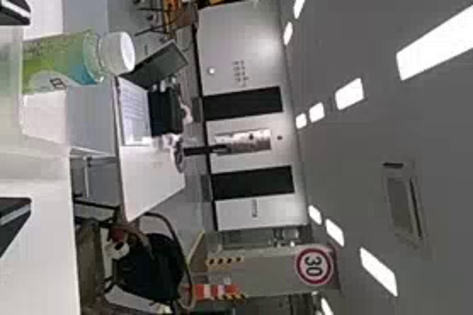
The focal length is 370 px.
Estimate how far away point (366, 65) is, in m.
4.148
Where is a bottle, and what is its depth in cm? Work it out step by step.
Position in the image: (70, 60)
Edge pixels: (24, 67), (134, 51)
Size in the image = √((134 − 24)² + (67 − 51)²) = 111 px
True size ≈ 11.0 cm
Distance = focal length × true size ÷ size in the image = 370 × 11.0 ÷ 111 = 36.7 cm
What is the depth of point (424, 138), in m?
3.150
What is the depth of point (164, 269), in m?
1.670
